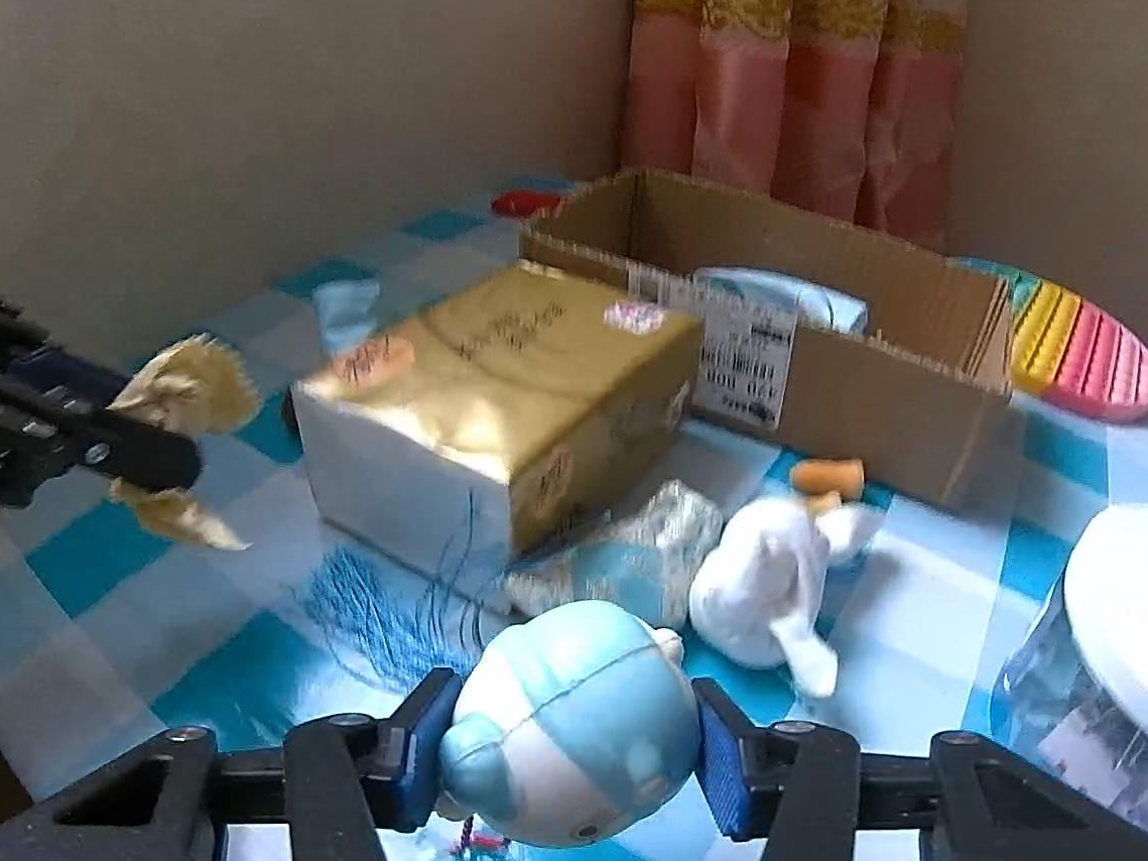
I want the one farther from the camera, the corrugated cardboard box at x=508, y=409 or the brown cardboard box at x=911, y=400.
That's the brown cardboard box.

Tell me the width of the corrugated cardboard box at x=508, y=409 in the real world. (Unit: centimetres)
About 14.2 centimetres across.

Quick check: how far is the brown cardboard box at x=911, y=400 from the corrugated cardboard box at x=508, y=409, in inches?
Roughly 6.4 inches in a straight line.

